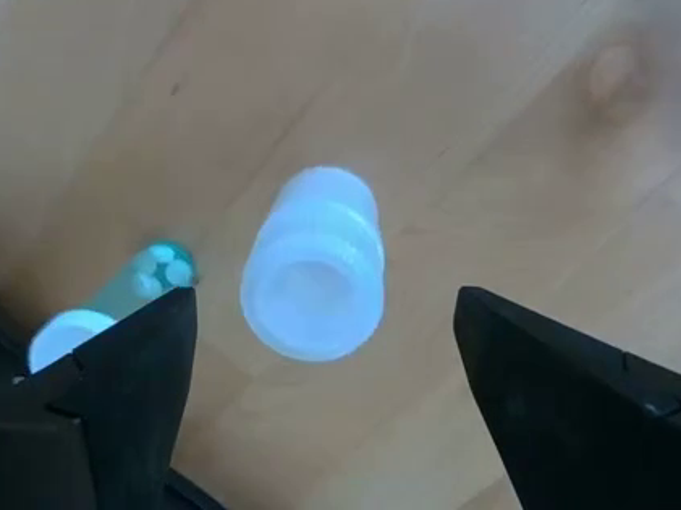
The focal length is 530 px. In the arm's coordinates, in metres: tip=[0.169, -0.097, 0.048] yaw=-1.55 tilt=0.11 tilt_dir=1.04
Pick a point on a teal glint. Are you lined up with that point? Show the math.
Teal glint: pixel (157, 269)
Where the gripper would land: (323, 307)
Offset right in the picture ≈ -0.055 m
Offset up in the picture ≈ -0.014 m (measured in the arm's xy plane; from this camera angle, the point appears above the landing spot)
Picture right, in the arm's axes = (cos(yaw), sin(yaw)) = (cos(-1.55), sin(-1.55)) = (0.021, -1.000)
Picture up, in the arm's axes = (-sin(yaw), cos(yaw)) = (1.000, 0.021)
Move = offset right · picture right + offset up · picture up = -0.055 · (0.021, -1.000) + (-0.014) · (1.000, 0.021) = (-0.015, 0.055) m
New position = tip + move = (0.169, -0.097) + (-0.015, 0.055) = (0.154, -0.042) m
Distance to move = √((-0.015)² + 0.055²) = 0.057 m
Lined up (within 0.02 m)? 0.057 ≥ 0.02, so no
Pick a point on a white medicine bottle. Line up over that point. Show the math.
White medicine bottle: pixel (309, 266)
Where the gripper would land: (323, 307)
Offset right in the picture ≈ -0.003 m
Offset up in the picture ≈ 0.009 m
Picture right, in the arm's axes = (cos(yaw), sin(yaw)) = (cos(-1.55), sin(-1.55)) = (0.021, -1.000)
Picture up, in the arm's axes = (-sin(yaw), cos(yaw)) = (1.000, 0.021)
Move = offset right · picture right + offset up · picture up = -0.003 · (0.021, -1.000) + 0.009 · (1.000, 0.021) = (0.009, 0.003) m
New position = tip + move = (0.169, -0.097) + (0.009, 0.003) = (0.178, -0.094) m
Distance to move = √(0.009² + 0.003²) = 0.009 m
Lined up to begin with (within 0.02 m)? 0.009 < 0.02, so yes
